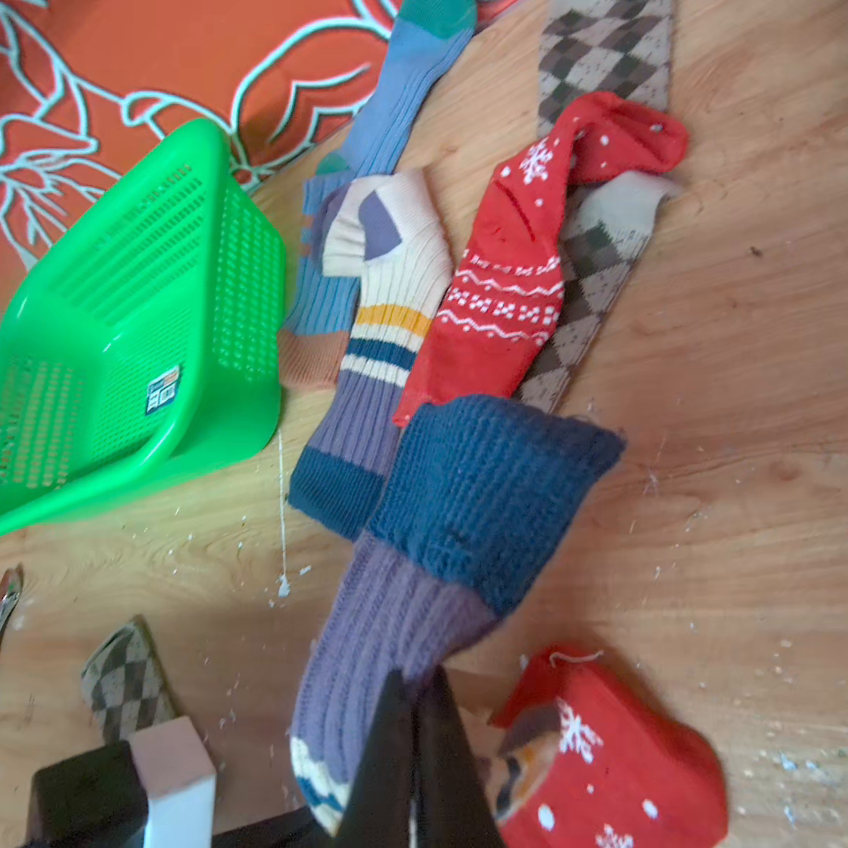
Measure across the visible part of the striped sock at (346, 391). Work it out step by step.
Physical size ≈ 22.6 cm
Opposite edges: (308, 514), (416, 170)
Size in pixels = √((416 - 308)² + (514 - 170)²) = 361 px
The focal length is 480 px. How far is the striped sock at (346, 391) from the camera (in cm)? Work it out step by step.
Depth = focal length × physical size / size in pixels = 480 × 22.6 / 361 = 30.0 cm
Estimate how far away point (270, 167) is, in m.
0.516
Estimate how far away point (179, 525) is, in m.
0.410
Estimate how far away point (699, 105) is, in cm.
25.5
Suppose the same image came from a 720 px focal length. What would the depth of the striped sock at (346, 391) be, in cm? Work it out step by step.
Depth = focal length × physical size / size in pixels = 720 × 22.6 / 361 = 45.1 cm
